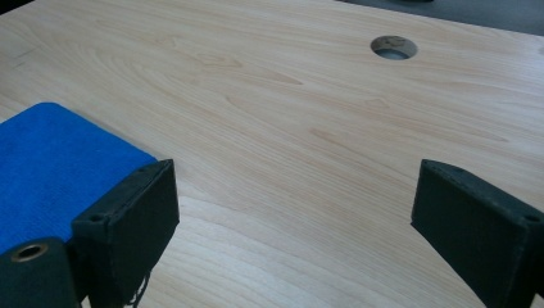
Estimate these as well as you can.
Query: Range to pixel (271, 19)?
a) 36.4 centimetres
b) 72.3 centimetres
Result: a
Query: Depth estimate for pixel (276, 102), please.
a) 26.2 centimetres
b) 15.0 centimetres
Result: a
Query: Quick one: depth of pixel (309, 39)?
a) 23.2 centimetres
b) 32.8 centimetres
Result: b
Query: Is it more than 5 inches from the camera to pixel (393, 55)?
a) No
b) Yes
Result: b
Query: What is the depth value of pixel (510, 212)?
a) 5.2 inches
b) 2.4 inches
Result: b
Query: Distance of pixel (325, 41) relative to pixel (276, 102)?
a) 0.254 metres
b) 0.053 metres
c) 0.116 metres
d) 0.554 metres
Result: c
